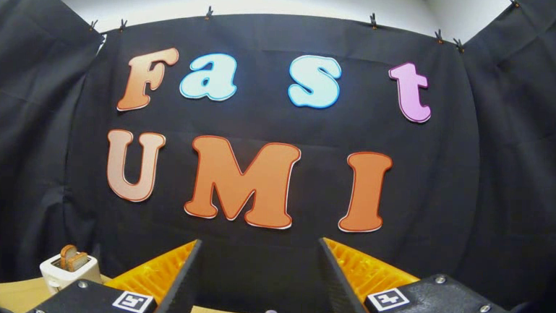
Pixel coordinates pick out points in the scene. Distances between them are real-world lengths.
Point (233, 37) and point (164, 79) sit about 34 centimeters from each other.
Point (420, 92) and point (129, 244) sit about 131 centimeters from each other.
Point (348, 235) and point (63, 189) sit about 121 centimeters from each other.
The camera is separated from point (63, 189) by 74 centimeters.
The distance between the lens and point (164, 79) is 82 centimeters.
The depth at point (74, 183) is 78 centimeters.
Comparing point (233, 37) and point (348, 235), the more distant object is point (233, 37).
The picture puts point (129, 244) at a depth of 74 centimeters.
